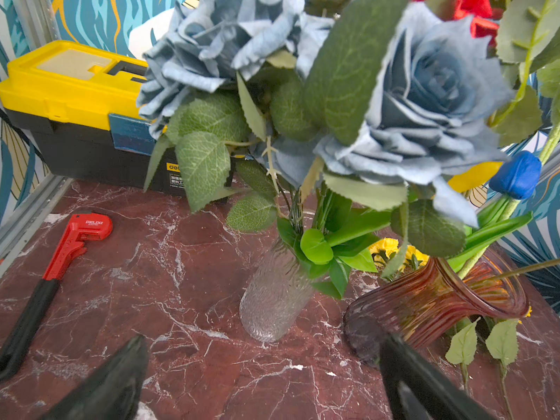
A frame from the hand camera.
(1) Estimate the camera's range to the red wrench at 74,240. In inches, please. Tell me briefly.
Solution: Looks like 13.1 in.
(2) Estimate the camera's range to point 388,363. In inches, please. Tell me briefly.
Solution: Looks like 3.6 in.
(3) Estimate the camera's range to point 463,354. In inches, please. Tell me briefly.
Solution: Looks like 16.8 in.
